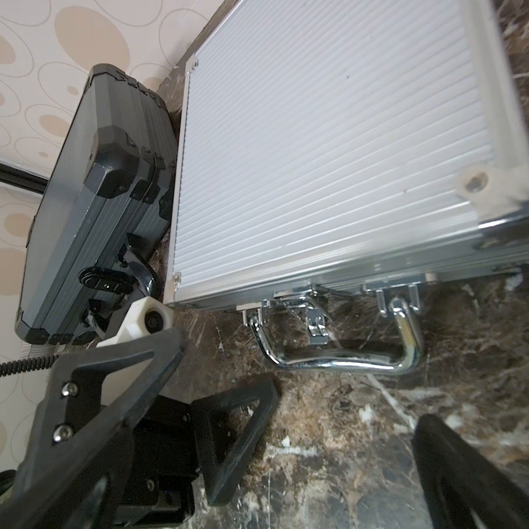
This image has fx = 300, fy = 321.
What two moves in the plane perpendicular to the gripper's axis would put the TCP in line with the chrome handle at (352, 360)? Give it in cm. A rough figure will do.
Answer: right 4 cm / down 3 cm
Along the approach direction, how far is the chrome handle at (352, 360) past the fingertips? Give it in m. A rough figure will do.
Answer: 0.06 m
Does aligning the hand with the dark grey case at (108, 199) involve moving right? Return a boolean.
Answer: false
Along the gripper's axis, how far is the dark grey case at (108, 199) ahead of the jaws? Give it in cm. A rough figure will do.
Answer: 23 cm
